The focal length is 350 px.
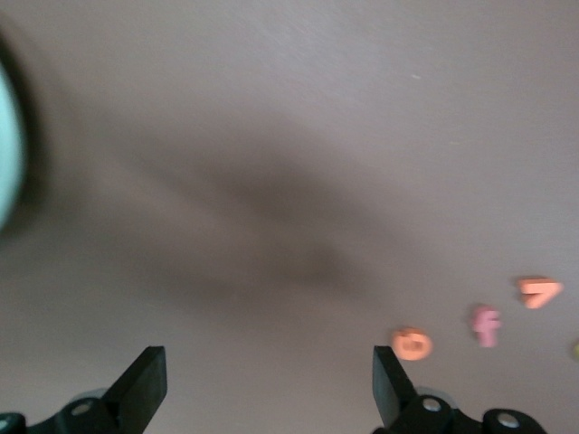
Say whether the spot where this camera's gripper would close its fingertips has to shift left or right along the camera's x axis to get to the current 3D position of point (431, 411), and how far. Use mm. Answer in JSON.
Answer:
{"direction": "right", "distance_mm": 51}

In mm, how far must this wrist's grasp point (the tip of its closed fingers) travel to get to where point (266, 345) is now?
118

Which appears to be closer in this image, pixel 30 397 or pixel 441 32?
pixel 441 32

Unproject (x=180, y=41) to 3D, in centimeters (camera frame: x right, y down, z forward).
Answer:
(-6.6, -10.7, 20.7)

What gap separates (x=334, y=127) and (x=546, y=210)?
0.525ft

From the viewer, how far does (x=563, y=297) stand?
26.4 centimetres

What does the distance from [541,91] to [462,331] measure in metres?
0.18

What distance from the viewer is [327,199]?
0.782ft

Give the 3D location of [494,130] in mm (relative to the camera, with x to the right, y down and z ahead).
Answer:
(130, -58, 224)

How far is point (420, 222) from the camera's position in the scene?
0.24 meters

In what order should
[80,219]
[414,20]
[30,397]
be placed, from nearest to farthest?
[414,20] < [80,219] < [30,397]

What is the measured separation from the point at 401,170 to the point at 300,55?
9.7 cm

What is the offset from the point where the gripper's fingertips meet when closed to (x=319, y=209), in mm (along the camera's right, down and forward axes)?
(29, -70, 76)

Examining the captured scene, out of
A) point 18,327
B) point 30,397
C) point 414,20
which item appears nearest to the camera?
point 414,20

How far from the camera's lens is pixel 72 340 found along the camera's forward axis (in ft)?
0.90

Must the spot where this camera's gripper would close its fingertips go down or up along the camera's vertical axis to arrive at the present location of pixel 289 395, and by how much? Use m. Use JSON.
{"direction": "down", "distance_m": 0.084}

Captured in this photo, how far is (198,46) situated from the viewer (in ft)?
0.68

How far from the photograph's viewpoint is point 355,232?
24.6 cm

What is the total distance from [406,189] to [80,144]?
21.7 cm

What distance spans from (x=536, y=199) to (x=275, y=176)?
18.0cm

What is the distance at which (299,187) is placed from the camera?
0.773 feet

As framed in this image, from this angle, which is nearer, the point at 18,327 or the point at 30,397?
the point at 18,327

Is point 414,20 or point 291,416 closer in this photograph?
point 414,20

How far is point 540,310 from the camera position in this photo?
10.53 inches

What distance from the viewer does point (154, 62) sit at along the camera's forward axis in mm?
211

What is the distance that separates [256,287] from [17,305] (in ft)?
0.60

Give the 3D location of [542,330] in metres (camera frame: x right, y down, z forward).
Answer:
(0.197, 0.086, 0.273)
